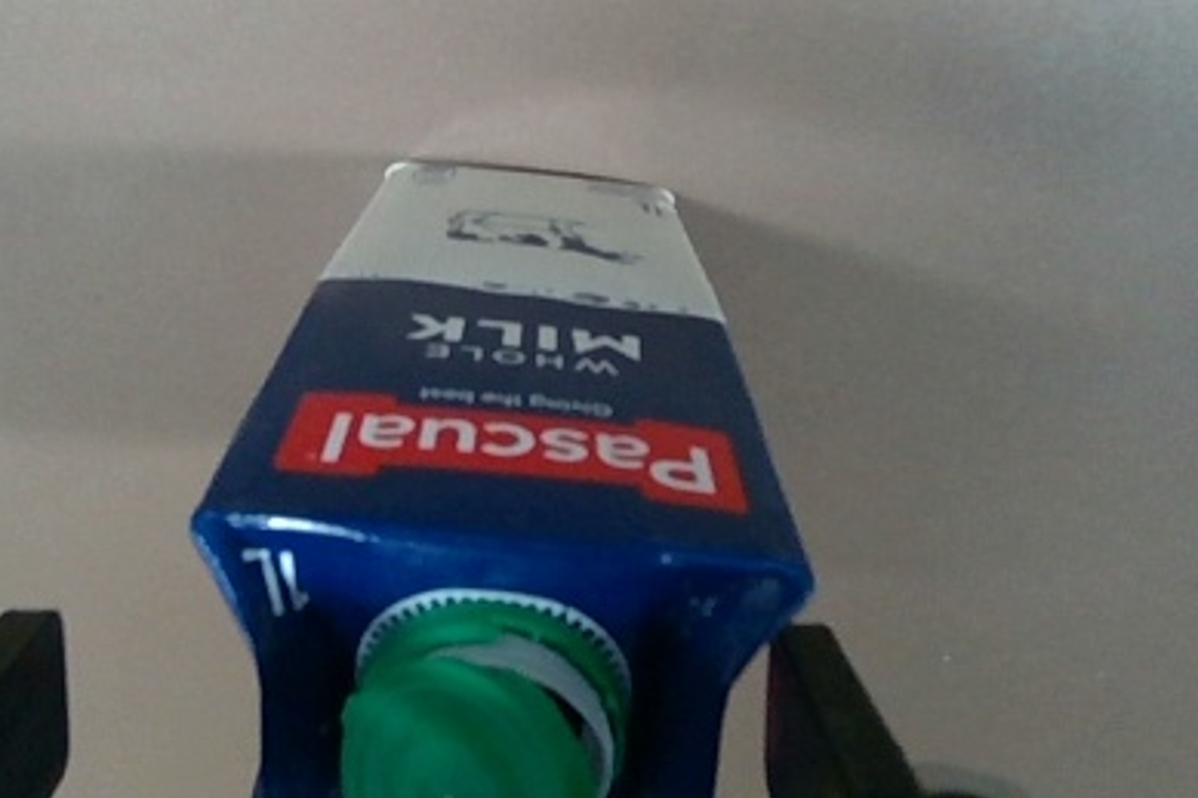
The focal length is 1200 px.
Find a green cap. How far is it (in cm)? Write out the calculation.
Position in the image: (472, 784)
Edge pixels: (342, 775), (607, 780)
Apparent size = √((607 - 342)² + (780 - 775)²) = 265 px
True size ≈ 2.7 cm
Distance from the camera = focal length × true size / apparent size = 1200 × 2.7 / 265 = 12.2 cm
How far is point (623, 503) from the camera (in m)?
0.140
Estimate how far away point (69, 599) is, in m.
0.352
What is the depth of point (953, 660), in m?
0.351
